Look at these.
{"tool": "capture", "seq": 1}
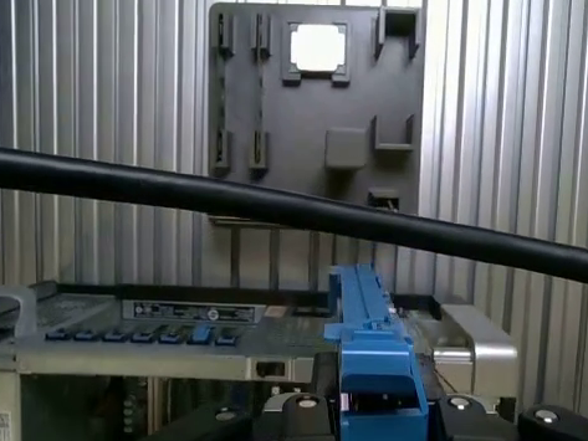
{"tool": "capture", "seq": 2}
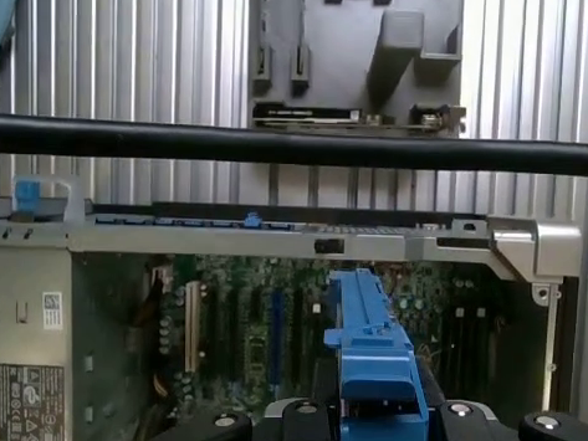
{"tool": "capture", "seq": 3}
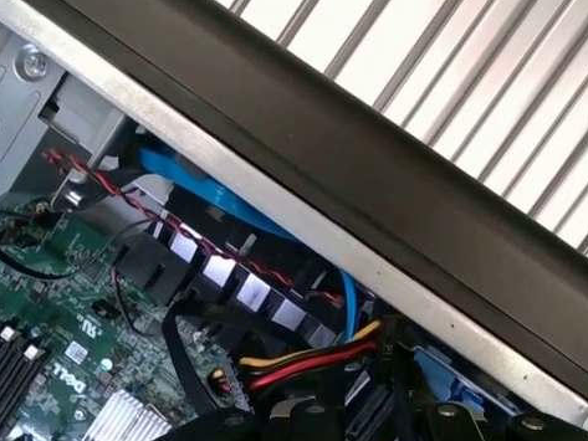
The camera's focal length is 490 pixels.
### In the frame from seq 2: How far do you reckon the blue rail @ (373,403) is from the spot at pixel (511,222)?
11.4 inches.

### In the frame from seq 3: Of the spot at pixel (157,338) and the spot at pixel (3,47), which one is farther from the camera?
The spot at pixel (157,338).

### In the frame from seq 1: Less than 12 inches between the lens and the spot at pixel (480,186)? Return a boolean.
False

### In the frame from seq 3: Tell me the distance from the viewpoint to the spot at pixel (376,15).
13.0 inches.

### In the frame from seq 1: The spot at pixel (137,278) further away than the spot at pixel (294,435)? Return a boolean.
True

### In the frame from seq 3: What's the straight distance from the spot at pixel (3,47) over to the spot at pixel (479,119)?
10.9 inches.

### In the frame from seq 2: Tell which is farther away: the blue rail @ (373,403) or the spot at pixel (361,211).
The spot at pixel (361,211).

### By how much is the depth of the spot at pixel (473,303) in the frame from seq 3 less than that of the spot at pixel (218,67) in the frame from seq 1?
12.6 inches.

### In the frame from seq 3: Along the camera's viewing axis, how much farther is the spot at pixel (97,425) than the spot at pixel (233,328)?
3.5 inches.

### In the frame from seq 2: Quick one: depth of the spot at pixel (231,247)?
12.9 inches.

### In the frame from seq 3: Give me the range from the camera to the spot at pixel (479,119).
12.6 inches.

